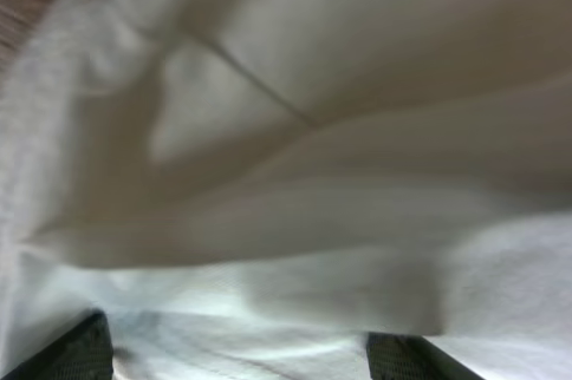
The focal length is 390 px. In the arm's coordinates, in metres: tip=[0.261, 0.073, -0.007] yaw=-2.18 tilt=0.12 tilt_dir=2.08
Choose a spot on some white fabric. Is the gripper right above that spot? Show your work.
White fabric: at (286, 168)
Spot straight below the gripper: (240, 322)
Gap right in the picture ≈ 0.009 m
Gap up in the picture ≈ 0.044 m
Picture right, in the arm's axes = (cos(yaw), sin(yaw)) = (cos(-2.18), sin(-2.18)) = (-0.572, -0.820)
Picture up, in the arm's axes = (-sin(yaw), cos(yaw)) = (0.820, -0.572)
Move = gap right × picture right + gap up × picture up = 0.009 × (-0.572, -0.820) + 0.044 × (0.820, -0.572) = (0.031, -0.033) m
Target = tip + move = (0.261, 0.073) + (0.031, -0.033) = (0.292, 0.040) m
Length of the move = √(0.031² + (-0.033)²) = 0.045 m
Lined up (within 0.02 m)? 0.045 ≥ 0.02, so no
